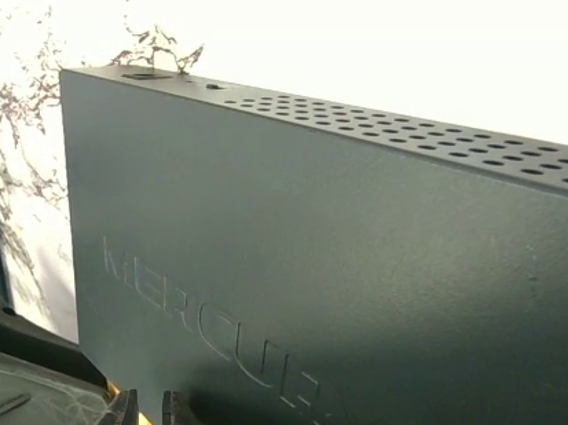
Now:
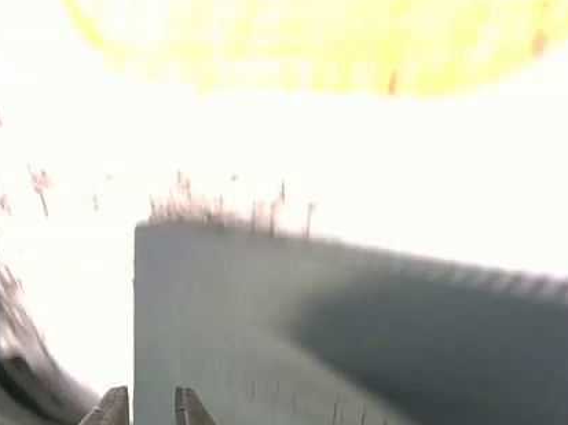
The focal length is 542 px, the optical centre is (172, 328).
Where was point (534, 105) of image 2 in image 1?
out of view
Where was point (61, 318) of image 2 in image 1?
[37, 239]
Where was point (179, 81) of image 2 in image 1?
out of view
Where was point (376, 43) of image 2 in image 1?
out of view
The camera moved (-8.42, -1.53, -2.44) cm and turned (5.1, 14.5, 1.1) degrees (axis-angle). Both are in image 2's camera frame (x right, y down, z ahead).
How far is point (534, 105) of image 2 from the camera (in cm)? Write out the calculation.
In image 1: out of view, so can't triangulate
Estimated depth ≈ 13.1 cm
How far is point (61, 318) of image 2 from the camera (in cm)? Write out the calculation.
In image 1: (37, 239)
Lens distortion: small
Corrected for the turn = (37, 239) rotated by (-5.1, -14.5, -1.1) degrees = (-121, 286)
Parallax in x = -121 - 61 = -182 px
Pixels from centre = -121 - 172 = -293 px
Depth = (focal length * move right - pixels from centre * move ahead) / parallax = (542 * (-8.42) - (-293) * (-2.44)) / (-182) = (-4563.64 - 714.92) / (-182) = -5278.56 / (-182) = 29.0 cm
